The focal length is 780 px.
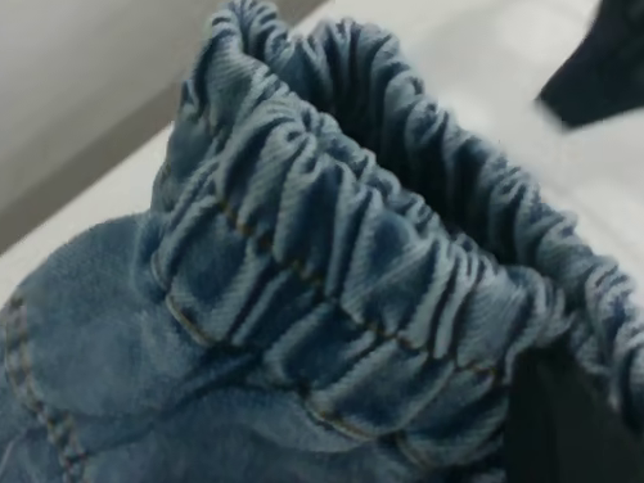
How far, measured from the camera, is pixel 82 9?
1.419ft

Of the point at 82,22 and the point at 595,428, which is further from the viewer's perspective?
the point at 82,22

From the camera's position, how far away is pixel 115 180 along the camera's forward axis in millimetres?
392

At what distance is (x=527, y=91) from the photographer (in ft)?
1.524

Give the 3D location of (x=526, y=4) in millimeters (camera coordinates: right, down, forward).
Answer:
(128, -149, 498)

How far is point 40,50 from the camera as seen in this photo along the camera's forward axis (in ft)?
1.391

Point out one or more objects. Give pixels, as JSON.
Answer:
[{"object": "ruched waistband", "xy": [359, 262]}]

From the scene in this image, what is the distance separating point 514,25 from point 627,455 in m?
0.428

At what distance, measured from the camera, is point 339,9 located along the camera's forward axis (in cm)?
46.7

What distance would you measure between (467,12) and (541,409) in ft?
1.361

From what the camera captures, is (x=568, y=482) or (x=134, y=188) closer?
(x=568, y=482)

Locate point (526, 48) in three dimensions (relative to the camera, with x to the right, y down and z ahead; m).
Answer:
(0.123, -0.117, 0.480)

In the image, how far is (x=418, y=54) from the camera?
18.26 inches

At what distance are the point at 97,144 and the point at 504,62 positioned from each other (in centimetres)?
25.7

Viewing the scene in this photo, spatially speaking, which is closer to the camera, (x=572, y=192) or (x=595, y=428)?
(x=595, y=428)

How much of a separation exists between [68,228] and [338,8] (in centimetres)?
20.8

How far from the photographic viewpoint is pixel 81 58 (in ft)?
1.483

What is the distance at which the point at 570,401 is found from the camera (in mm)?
110
